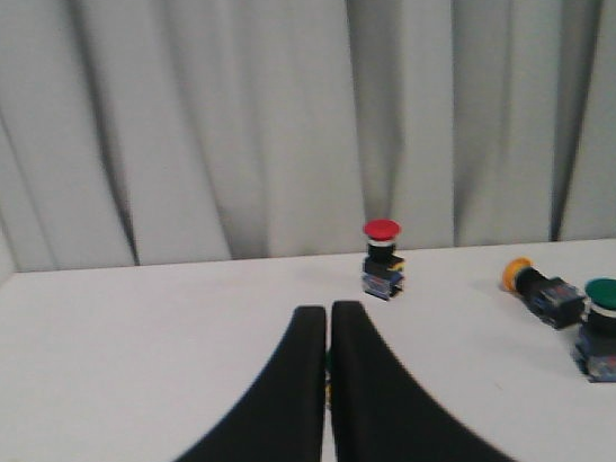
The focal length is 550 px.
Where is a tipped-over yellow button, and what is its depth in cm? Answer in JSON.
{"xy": [517, 265], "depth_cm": 56.2}
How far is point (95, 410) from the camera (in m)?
0.441
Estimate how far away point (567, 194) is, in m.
0.668
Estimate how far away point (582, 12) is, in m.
0.589
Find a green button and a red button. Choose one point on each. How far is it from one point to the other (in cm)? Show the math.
Green button: at (615, 294), depth ≈ 42.0 cm
Red button: at (380, 229), depth ≈ 56.1 cm
Offset in the image plane ≈ 17.3 cm
Depth offset = 56.1 − 42.0 = 14.1 cm
Total distance = √(offset in the image plane² + depth offset²) = √(17.3² + 14.1²) = 22.3 cm
